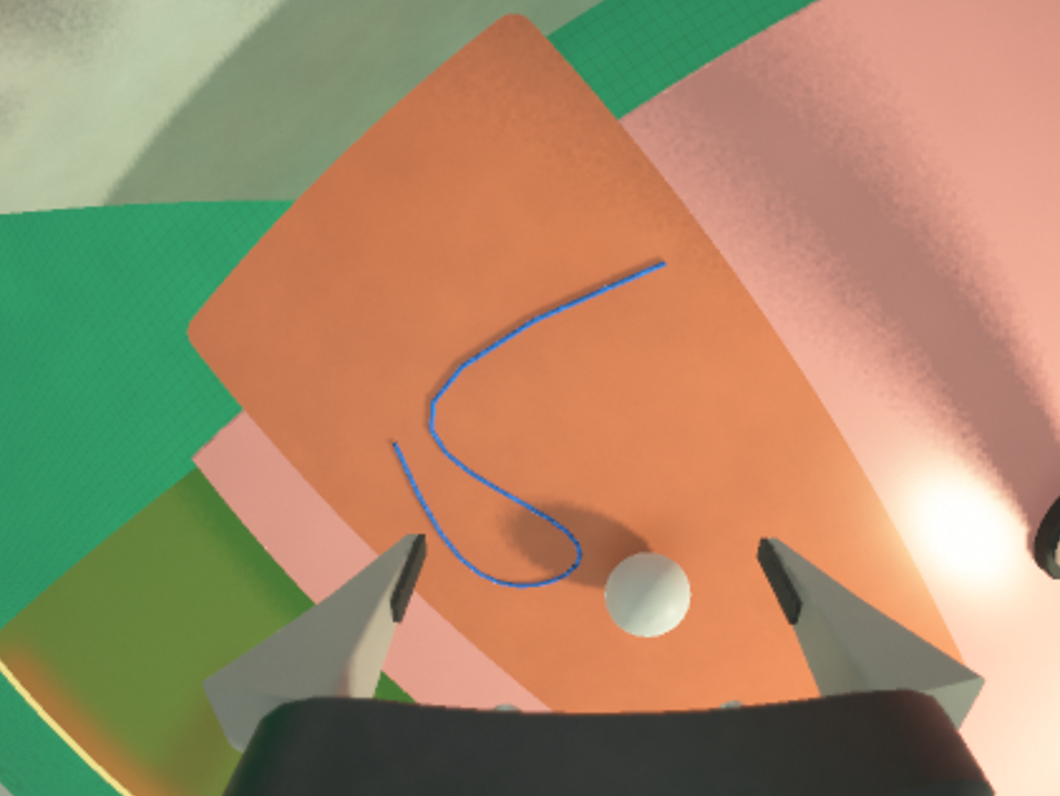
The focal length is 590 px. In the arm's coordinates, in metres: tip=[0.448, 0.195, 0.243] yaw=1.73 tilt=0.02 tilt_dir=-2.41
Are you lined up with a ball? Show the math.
Ball: at (648, 595)
Going straight down, the gripper lands at: (582, 360)
Gap right in the picture: about 0.044 m
Gap up in the picture: about -0.134 m
Picture right, in the arm's axes = (cos(yaw), sin(yaw)) = (cos(1.73), sin(1.73)) = (-0.159, 0.987)
Picture up, in the arm's axes = (-sin(yaw), cos(yaw)) = (-0.987, -0.159)
Move = gap right * picture right + gap up * picture up = 0.044 * (-0.159, 0.987) + (-0.134) * (-0.987, -0.159) = (0.125, 0.065) m
Goal = tip + move = (0.448, 0.195) + (0.125, 0.065) = (0.573, 0.260) m
Length of the move = sqrt(0.125^2 + 0.065^2) = 0.141 m
Lined up (within 0.02 m)? 0.141 >= 0.02, so no
